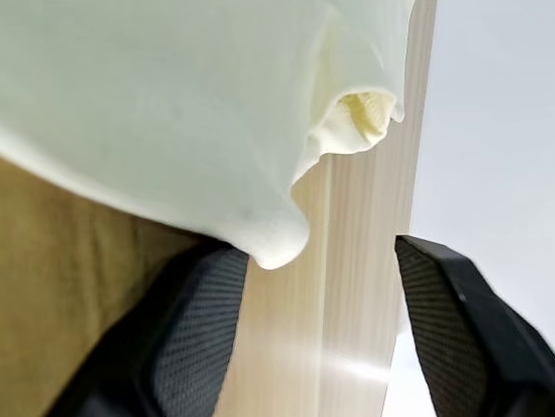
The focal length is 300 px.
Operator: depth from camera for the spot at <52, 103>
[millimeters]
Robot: 67
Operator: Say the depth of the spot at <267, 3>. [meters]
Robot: 0.108
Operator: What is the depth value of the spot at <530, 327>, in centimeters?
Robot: 5.7
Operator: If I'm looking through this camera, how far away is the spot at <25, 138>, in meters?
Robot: 0.065
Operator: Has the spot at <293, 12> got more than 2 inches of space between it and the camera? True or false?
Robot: true
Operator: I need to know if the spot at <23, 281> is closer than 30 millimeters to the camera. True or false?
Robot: false
